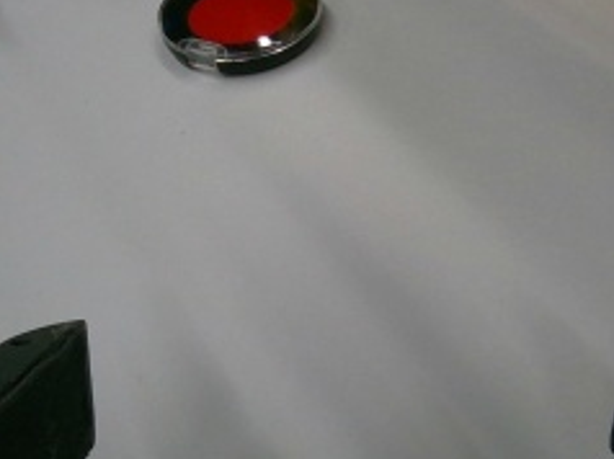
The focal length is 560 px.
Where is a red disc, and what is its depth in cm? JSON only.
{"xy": [233, 24], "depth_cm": 20.4}
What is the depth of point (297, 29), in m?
0.198
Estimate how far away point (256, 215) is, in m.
0.165
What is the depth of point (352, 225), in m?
0.161
